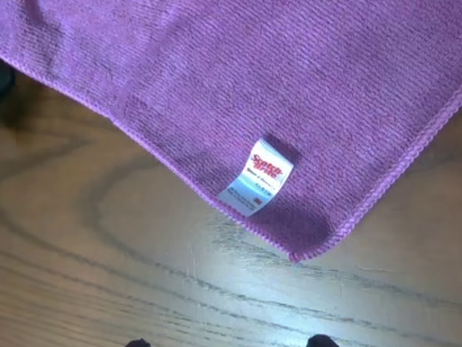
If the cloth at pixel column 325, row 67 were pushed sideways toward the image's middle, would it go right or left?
left
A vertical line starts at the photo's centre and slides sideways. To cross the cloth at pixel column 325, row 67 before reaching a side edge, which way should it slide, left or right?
right
